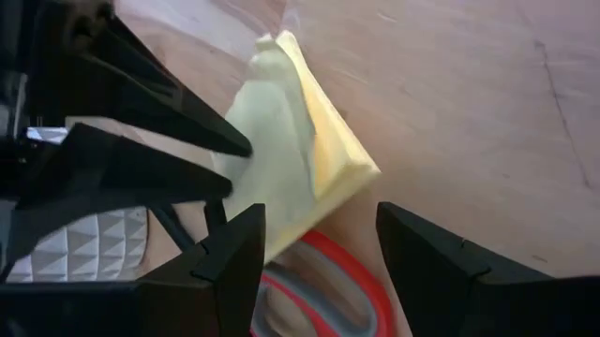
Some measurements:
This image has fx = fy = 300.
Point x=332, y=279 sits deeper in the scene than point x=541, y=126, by five centimetres.
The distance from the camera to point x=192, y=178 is fourteen centimetres.
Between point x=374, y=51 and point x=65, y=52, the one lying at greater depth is point x=374, y=51.
